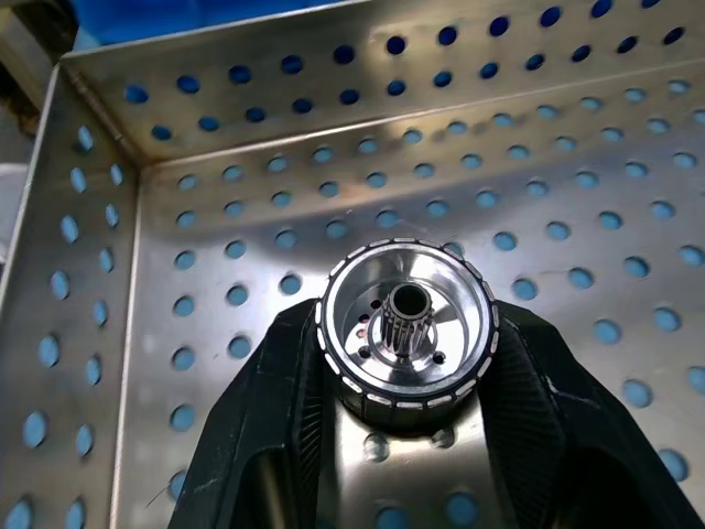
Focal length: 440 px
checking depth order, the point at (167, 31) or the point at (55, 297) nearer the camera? The point at (55, 297).
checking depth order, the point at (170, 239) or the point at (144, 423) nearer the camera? The point at (144, 423).
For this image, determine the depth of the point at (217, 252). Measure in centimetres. Roughly 12.1 cm.
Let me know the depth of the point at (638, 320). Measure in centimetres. Roughly 10.4 cm.
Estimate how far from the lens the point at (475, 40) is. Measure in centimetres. Roughly 12.3 cm.
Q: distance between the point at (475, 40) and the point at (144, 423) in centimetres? Roughly 13.4 cm.
